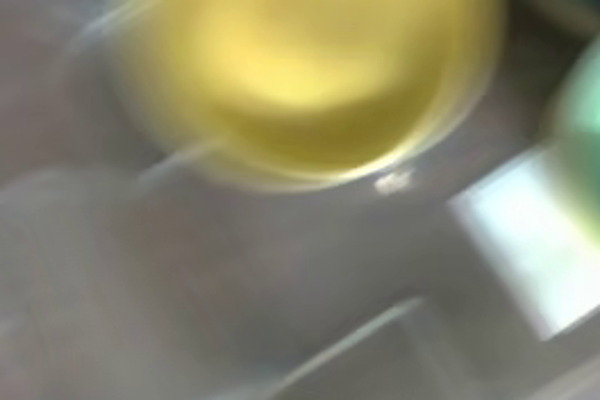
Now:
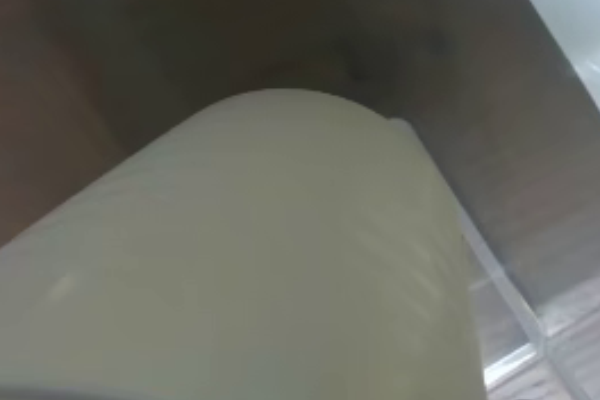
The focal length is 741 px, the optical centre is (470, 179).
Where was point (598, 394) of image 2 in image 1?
out of view
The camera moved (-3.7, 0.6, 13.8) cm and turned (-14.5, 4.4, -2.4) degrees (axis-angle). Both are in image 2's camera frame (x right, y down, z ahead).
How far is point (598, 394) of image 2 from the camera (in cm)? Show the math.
Same point in image 1: out of view, so can't triangulate
Depth ~ 19.4 cm
